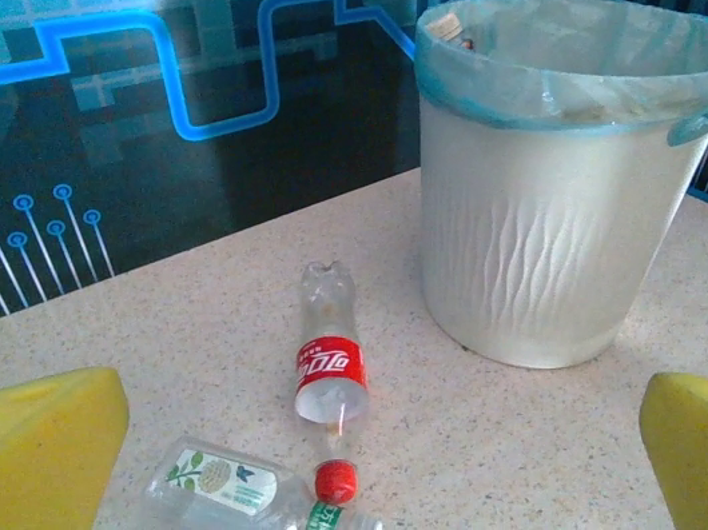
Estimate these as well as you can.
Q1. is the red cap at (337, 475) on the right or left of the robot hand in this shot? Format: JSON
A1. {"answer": "left"}

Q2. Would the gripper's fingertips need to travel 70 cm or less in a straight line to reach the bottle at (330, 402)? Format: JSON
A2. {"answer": true}

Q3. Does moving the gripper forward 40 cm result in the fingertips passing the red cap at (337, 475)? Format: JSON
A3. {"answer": true}

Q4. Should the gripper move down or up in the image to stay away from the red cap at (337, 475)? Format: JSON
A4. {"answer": "up"}

